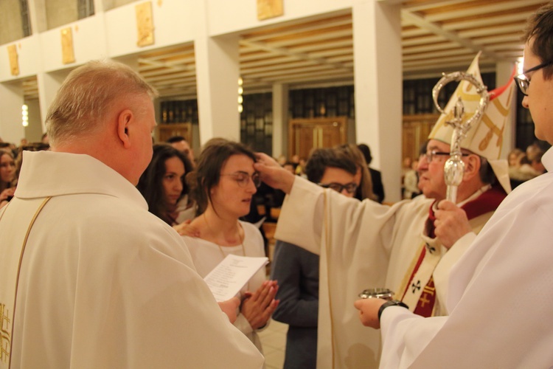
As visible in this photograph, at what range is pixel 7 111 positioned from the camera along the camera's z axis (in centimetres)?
1337

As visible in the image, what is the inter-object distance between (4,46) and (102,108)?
1400 cm

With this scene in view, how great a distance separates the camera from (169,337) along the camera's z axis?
1.08 meters

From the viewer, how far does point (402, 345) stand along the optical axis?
4.65ft

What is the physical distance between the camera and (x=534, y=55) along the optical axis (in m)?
1.22

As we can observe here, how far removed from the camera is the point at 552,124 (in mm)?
1188

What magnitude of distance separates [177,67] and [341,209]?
34.0ft

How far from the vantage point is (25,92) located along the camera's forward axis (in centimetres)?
1702

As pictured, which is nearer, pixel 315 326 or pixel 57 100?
pixel 57 100

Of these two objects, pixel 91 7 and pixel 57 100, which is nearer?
pixel 57 100

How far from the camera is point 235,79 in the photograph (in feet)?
26.1

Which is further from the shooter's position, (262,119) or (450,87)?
(262,119)

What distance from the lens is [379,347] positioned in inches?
96.2

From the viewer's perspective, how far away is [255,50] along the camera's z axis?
33.1 ft

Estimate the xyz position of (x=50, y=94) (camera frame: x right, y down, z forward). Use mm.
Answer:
(-5269, -2106, 11508)

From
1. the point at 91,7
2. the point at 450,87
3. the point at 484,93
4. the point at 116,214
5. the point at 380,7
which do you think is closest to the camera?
the point at 116,214

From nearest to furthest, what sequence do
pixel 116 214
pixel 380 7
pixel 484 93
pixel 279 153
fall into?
pixel 116 214, pixel 484 93, pixel 380 7, pixel 279 153

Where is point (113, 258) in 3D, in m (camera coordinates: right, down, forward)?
(-0.35, 0.16, 1.05)

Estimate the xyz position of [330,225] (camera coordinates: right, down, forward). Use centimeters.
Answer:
(28, 21, 254)

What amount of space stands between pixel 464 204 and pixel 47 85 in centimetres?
1140

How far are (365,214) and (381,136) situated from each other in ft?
11.3

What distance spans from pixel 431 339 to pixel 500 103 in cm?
151

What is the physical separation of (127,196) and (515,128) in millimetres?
12428
